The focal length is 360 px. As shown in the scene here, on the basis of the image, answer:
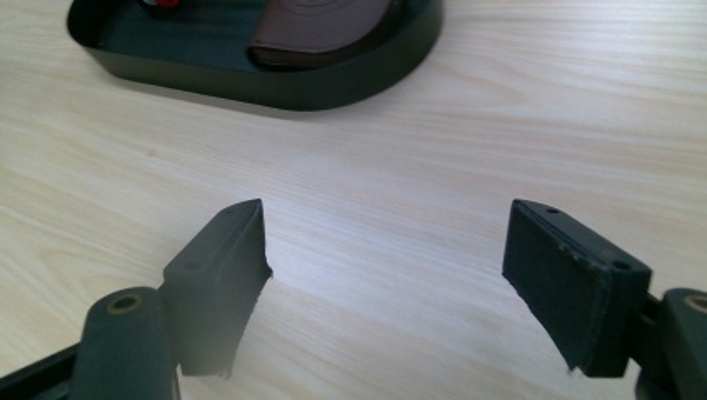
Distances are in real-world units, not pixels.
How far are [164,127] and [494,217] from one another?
0.210 metres

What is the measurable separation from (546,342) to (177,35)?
0.318 m

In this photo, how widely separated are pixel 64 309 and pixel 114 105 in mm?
147

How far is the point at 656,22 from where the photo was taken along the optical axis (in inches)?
7.63

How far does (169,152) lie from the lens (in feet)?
0.740

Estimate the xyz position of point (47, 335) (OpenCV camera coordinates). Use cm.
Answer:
(-15.4, 6.9, 18.1)

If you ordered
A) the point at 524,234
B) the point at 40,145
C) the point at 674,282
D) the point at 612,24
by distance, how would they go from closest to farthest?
the point at 524,234 < the point at 674,282 < the point at 612,24 < the point at 40,145

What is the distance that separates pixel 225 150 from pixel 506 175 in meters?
0.155

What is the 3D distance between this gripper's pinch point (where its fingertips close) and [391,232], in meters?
0.059

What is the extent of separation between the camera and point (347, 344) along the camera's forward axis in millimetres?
150

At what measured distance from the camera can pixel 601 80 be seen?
0.184 meters

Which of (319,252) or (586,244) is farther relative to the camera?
(319,252)

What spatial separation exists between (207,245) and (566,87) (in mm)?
192

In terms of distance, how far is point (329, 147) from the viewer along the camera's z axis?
0.200 m

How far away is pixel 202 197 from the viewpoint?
0.202 m

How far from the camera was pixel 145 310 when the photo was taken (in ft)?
0.199

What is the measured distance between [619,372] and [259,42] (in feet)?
0.800

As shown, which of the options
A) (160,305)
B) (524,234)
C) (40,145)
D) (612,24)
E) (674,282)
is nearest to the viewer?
(160,305)

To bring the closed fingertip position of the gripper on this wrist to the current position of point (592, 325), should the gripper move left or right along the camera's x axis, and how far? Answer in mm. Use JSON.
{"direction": "right", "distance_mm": 37}

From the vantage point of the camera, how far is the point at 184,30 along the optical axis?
0.941 ft

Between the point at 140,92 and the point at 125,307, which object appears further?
the point at 140,92

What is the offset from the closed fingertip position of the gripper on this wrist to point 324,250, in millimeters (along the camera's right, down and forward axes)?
(-22, 18, 59)

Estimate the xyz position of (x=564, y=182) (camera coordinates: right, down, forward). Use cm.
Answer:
(9.5, -0.8, 16.3)

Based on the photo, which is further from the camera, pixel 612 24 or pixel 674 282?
pixel 612 24

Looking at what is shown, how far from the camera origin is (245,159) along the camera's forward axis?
0.209 metres

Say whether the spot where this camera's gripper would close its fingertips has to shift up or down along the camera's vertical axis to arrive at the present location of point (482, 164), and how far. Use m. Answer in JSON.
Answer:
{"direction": "up", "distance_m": 0.024}

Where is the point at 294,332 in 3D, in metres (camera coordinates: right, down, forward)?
(-0.025, 0.057, 0.156)
